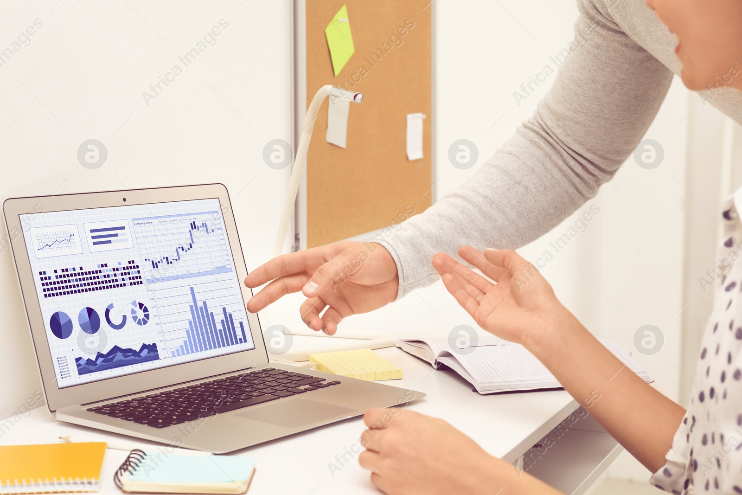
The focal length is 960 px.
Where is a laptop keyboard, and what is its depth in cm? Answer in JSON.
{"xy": [211, 397], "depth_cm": 99.1}
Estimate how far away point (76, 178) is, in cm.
108.9
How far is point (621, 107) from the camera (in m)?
1.221
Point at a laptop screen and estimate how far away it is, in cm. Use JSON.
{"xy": [134, 287], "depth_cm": 103.7}
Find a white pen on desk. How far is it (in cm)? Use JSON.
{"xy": [132, 445], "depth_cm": 88.7}
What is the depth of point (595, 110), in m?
1.228
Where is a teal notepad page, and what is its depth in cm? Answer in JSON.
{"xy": [191, 468], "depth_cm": 82.1}
